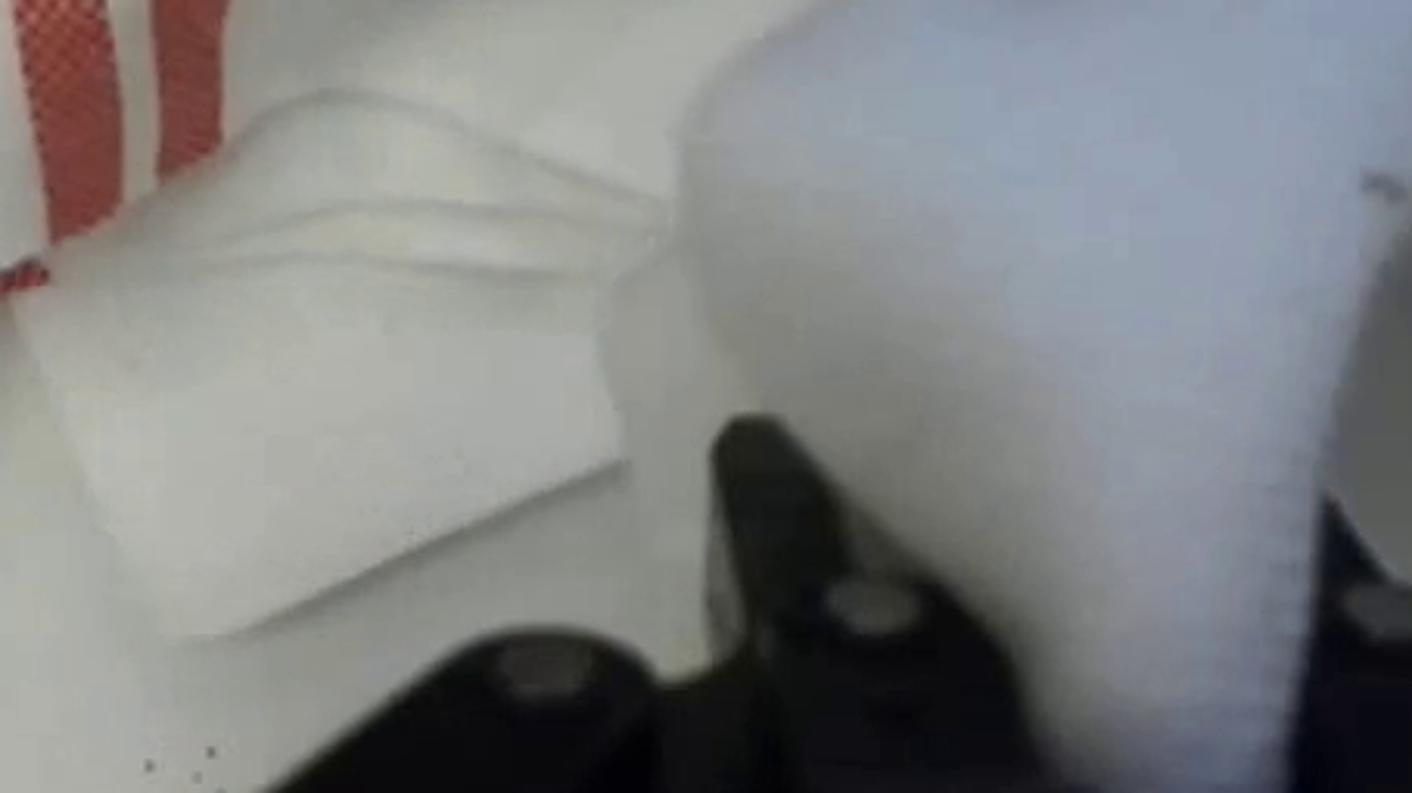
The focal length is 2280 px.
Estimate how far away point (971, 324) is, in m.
0.130
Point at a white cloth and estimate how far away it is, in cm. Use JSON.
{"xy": [1248, 38], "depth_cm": 13.6}
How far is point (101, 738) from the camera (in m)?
0.305
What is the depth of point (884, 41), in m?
0.139
